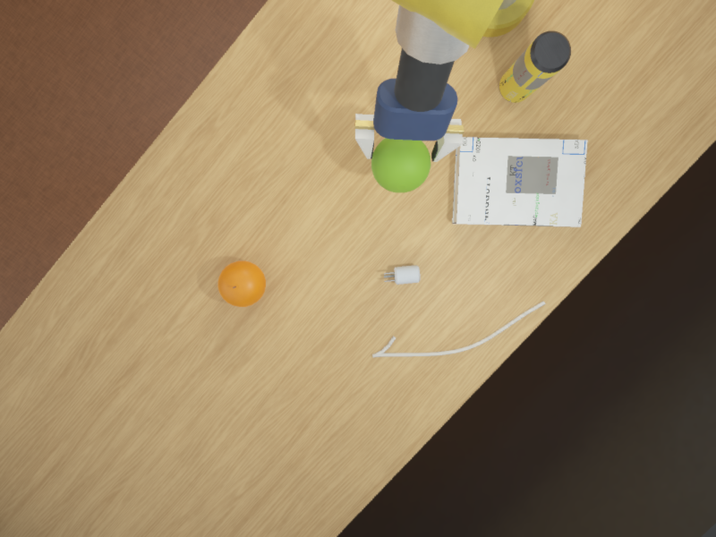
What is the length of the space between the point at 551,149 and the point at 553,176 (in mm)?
42

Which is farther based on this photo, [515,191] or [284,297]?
[284,297]

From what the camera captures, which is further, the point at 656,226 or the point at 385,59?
the point at 656,226

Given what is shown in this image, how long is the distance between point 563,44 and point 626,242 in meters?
0.58

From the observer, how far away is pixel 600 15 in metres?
0.65

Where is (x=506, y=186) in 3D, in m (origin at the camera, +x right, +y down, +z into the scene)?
(0.235, -0.130, 0.648)

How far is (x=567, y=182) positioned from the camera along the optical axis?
64.6 centimetres

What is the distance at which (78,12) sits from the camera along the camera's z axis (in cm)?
156.2

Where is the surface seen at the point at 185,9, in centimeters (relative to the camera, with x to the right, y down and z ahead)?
(-65.4, -98.3, 155.3)

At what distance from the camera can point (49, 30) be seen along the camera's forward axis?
1.57 m

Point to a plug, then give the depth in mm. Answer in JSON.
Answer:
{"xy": [404, 275], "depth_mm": 666}

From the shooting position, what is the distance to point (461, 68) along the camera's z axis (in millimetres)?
664

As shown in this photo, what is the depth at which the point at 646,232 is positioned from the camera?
90.2 centimetres

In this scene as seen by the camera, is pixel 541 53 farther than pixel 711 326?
No

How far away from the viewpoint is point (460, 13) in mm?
303

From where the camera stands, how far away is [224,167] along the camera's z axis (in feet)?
2.25

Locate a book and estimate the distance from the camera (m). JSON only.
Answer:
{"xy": [519, 182], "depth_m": 0.647}

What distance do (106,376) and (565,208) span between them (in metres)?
0.83

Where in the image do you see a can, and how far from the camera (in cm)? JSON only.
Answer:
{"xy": [535, 66], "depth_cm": 53.8}

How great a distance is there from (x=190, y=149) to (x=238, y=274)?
0.23m
